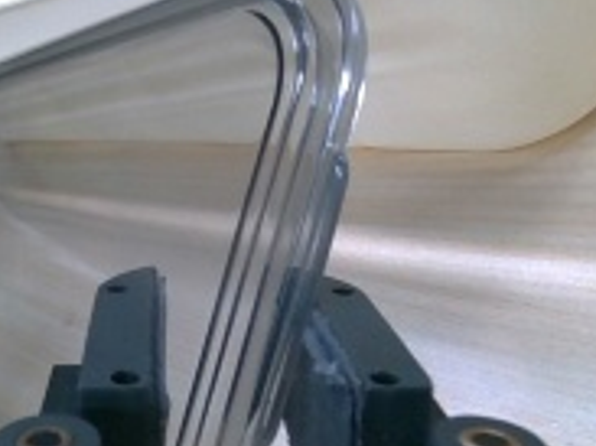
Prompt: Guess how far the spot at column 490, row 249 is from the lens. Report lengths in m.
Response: 0.166 m

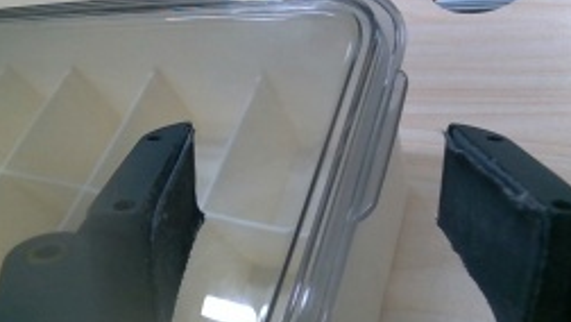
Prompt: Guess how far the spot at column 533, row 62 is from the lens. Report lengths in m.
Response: 0.211 m

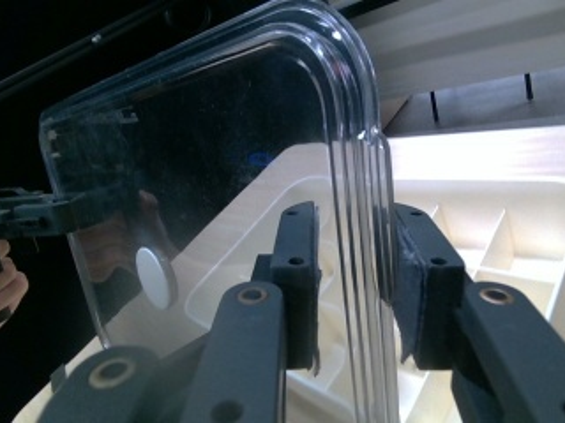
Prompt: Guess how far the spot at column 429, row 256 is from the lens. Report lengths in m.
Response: 0.075 m

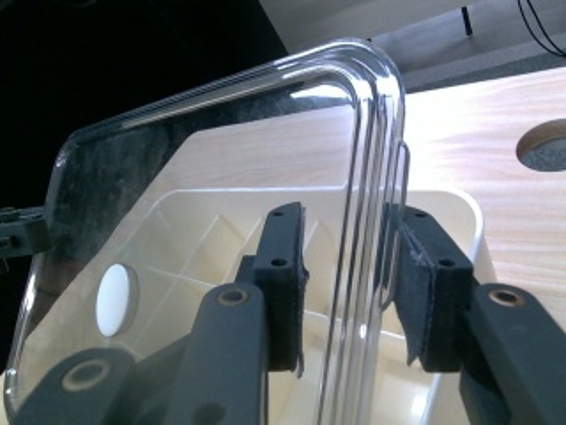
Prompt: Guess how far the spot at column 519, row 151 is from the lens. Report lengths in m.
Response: 0.262 m

